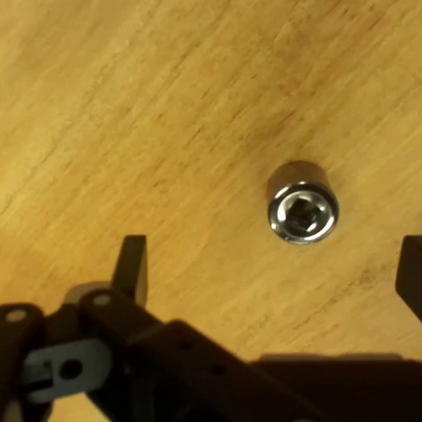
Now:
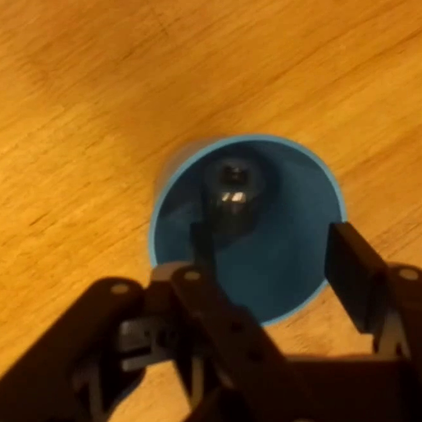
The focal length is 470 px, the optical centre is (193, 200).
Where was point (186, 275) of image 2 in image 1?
on the gripper
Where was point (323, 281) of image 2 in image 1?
moved
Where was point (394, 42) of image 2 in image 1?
out of view
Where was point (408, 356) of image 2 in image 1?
on the gripper
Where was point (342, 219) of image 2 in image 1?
moved
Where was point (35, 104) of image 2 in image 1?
out of view
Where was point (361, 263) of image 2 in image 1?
on the gripper
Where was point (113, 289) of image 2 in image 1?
on the gripper
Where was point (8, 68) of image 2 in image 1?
out of view
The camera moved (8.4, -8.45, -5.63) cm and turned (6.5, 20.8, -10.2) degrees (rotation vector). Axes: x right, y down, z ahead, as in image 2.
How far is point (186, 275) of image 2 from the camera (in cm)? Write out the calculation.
Match in image 1: it moves with the camera, so can't triangulate
Depth ~ 12.4 cm
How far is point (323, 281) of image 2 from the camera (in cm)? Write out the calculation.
Match in image 1: it moved, so can't triangulate
Depth ~ 18.2 cm
